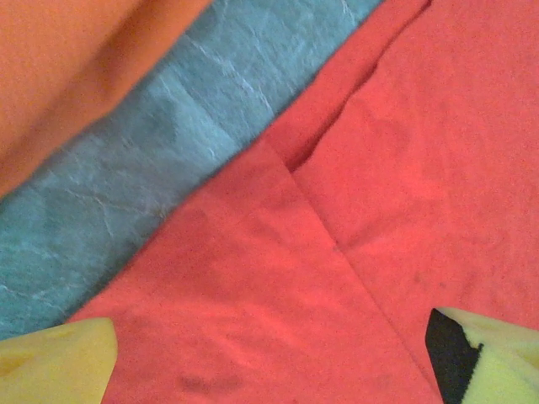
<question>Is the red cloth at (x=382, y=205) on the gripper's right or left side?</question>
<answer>Right</answer>
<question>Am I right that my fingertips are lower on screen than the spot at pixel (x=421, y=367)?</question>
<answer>No</answer>
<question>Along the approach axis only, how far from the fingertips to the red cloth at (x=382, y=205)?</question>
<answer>8.8 centimetres</answer>
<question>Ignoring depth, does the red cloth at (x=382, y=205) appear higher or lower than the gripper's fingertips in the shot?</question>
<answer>Higher</answer>
